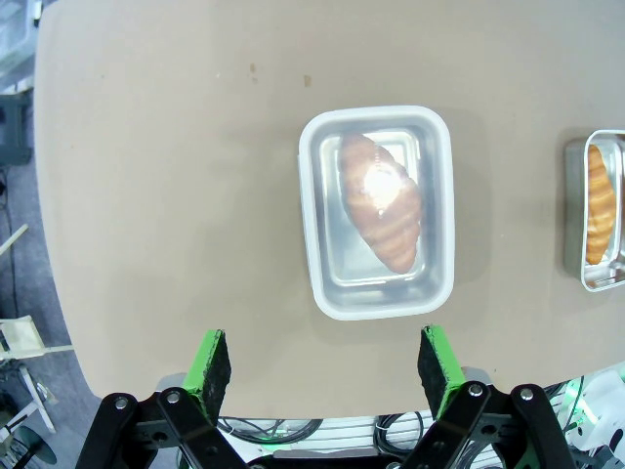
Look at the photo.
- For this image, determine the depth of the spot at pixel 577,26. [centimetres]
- It's roughly 29.5 cm from the lens.
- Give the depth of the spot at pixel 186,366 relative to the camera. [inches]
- Roughly 16.7 in from the viewpoint.
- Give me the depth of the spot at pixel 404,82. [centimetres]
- About 33.2 cm from the camera.
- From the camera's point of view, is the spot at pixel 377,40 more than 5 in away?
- Yes
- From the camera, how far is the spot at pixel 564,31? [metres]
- Depth: 0.300 m.
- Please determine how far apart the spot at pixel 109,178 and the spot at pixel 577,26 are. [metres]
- approx 0.612 m
